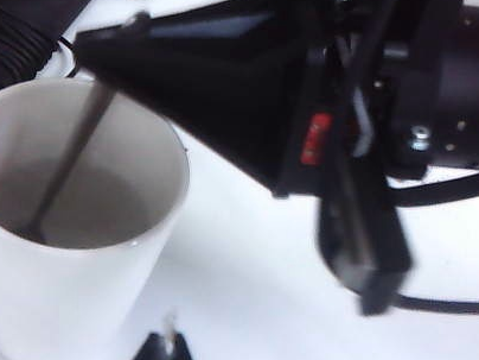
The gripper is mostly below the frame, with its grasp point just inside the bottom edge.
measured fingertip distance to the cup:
113 mm
